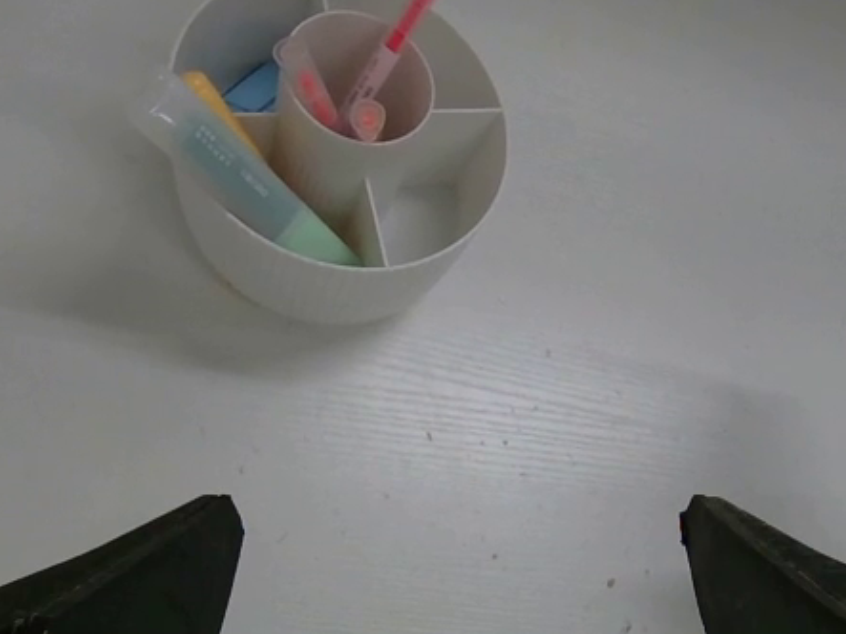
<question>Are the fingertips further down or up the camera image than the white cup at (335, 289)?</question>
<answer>Down</answer>
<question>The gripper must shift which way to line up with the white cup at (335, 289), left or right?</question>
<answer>Left</answer>
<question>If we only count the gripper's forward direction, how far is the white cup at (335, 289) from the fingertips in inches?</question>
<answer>6.9 inches</answer>
